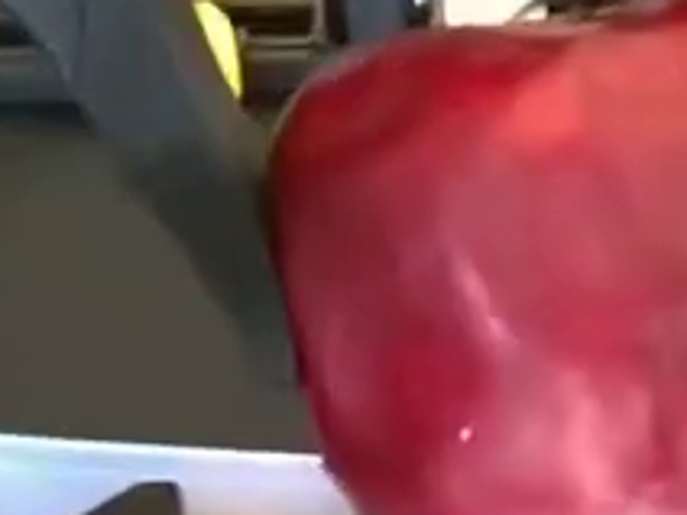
Prompt: Tell me: pixel (66, 215) or pixel (562, 474), which is nearer the camera?
(A) pixel (562, 474)
(B) pixel (66, 215)
Response: (A) pixel (562, 474)

Prompt: I'd like the distance from the camera to pixel (66, 111).
(A) 39.5 cm
(B) 55.8 cm
Response: (B) 55.8 cm

Prompt: Which lies at the greater depth: pixel (523, 140) or pixel (128, 221)?
(A) pixel (523, 140)
(B) pixel (128, 221)
Response: (B) pixel (128, 221)

Prompt: Report the point-to-point distance between pixel (484, 105) and pixel (620, 477).
(A) 24.5 cm
(B) 13.0 cm
(C) 3.7 cm
(D) 6.9 cm
Response: (C) 3.7 cm

Prompt: how far apart pixel (66, 111) and pixel (66, 215)
(A) 18.3 cm
(B) 8.6 cm
(C) 4.0 cm
(D) 39.3 cm
Response: (B) 8.6 cm

Prompt: If I drew a straight line from pixel (523, 140) to pixel (562, 474), how long would it be?
(A) 3.1 cm
(B) 6.8 cm
Response: (A) 3.1 cm

